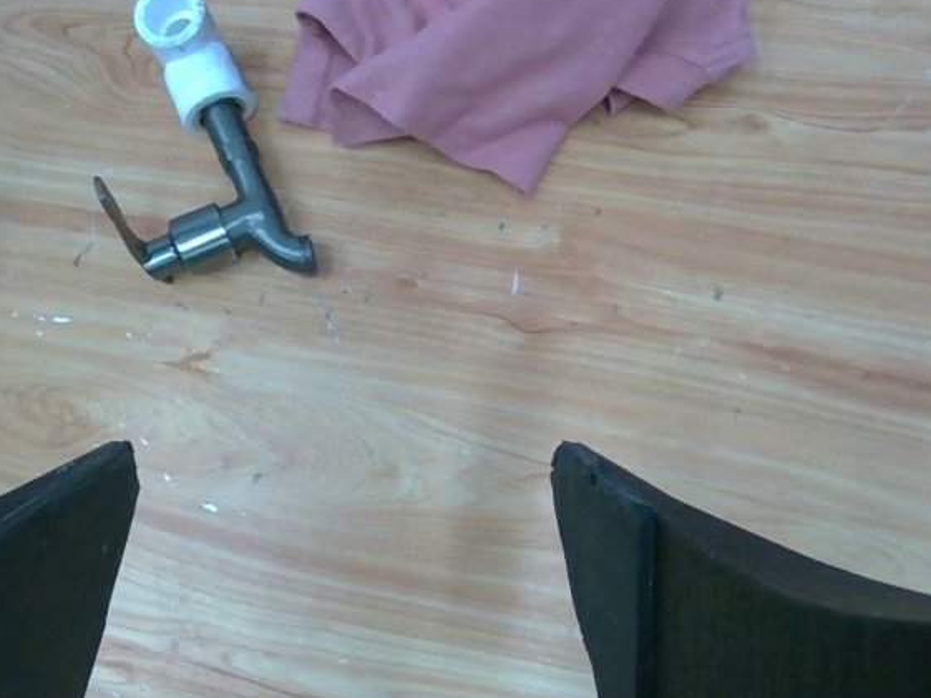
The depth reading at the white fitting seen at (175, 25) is 0.333 m.
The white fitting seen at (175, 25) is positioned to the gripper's left.
